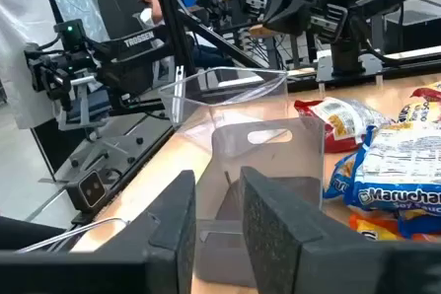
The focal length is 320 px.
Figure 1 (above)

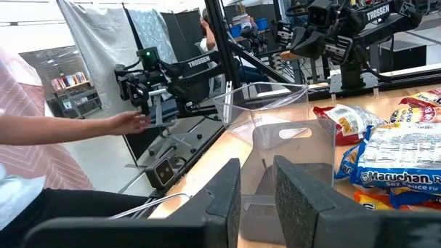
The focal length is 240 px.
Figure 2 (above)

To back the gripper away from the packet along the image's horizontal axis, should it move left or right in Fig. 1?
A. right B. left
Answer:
B
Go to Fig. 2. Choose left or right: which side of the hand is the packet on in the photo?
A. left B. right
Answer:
B
